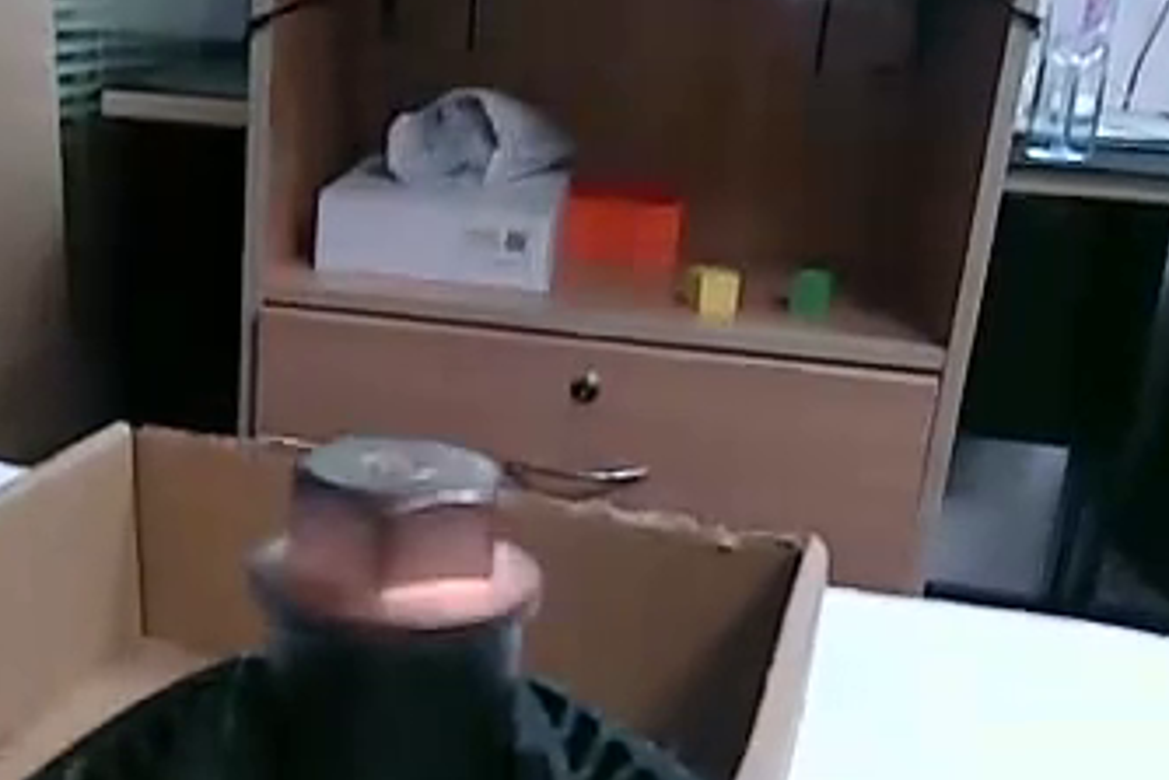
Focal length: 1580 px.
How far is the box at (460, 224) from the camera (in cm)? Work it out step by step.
Actual size ~ 14.8 cm
Edges: (320, 211), (554, 233)
Size in pixels = sqrt((554 - 320)**2 + (233 - 211)**2) = 235 px
Distance from the camera = focal length * actual size / size in pixels = 1580 * 14.8 / 235 = 99.5 cm
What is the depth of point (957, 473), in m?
1.466
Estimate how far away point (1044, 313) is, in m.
1.380
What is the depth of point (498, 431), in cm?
95.8
